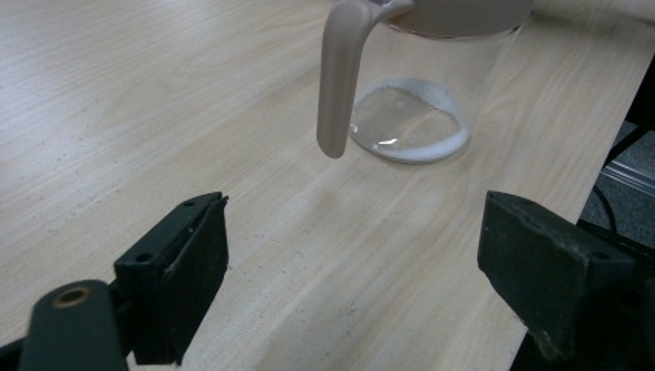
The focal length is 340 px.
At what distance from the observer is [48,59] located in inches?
9.56

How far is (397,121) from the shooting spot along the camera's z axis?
0.569 feet

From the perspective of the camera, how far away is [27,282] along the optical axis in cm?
14.1

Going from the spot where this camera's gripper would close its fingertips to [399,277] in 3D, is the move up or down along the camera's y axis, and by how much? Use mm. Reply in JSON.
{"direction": "down", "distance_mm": 34}

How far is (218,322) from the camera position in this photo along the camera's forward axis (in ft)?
0.444

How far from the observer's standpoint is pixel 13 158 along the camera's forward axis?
18.3 cm

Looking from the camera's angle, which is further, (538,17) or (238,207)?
(538,17)

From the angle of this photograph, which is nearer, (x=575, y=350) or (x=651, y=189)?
(x=575, y=350)

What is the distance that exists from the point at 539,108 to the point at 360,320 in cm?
19.1

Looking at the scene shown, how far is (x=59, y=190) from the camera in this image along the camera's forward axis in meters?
0.171

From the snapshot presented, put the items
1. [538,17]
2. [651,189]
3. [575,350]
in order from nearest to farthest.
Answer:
[575,350] < [538,17] < [651,189]

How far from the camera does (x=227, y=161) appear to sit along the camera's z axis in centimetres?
18.9

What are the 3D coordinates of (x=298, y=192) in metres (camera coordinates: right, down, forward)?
(-0.015, 0.004, 0.178)

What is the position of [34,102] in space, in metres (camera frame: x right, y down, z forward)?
(-0.187, -0.053, 0.212)

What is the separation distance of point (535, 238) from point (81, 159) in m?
0.216

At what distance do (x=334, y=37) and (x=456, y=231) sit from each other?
10.7cm

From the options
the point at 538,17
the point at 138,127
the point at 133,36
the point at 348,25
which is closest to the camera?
the point at 348,25

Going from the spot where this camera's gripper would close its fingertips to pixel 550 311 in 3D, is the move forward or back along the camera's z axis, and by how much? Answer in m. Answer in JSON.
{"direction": "back", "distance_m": 0.044}

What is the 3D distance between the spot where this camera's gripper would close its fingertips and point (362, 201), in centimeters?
6.2

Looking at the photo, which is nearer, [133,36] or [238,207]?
[238,207]

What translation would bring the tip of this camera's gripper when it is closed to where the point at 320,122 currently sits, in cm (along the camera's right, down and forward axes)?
(-1.3, -3.5, 3.6)

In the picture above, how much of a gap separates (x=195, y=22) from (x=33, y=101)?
5.32 inches

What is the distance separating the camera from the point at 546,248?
0.071 metres

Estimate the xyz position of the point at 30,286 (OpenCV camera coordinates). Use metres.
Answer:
(-0.125, 0.042, 0.140)

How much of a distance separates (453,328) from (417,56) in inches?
4.51

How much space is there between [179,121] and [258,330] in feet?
0.454

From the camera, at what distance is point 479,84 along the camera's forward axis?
16.0 cm
